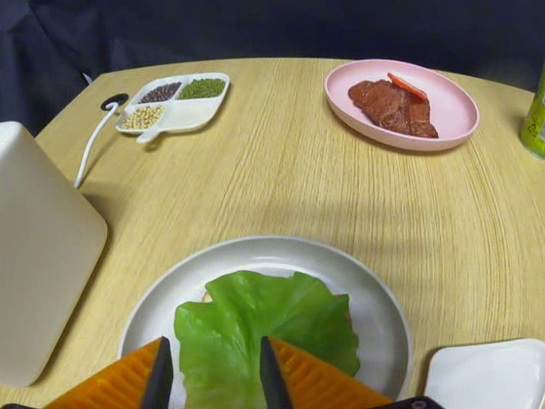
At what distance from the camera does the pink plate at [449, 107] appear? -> 0.370 meters
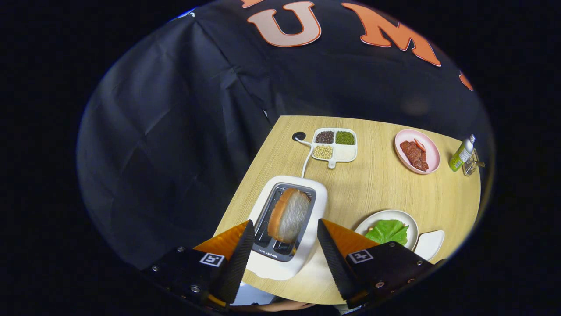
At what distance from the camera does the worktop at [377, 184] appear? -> 0.355 meters
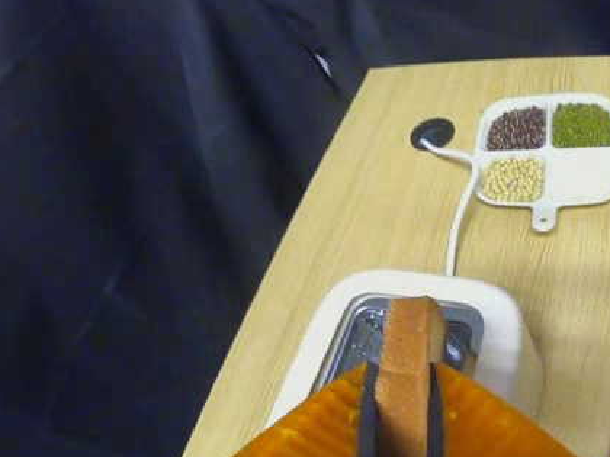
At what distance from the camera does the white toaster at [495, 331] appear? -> 0.215 meters
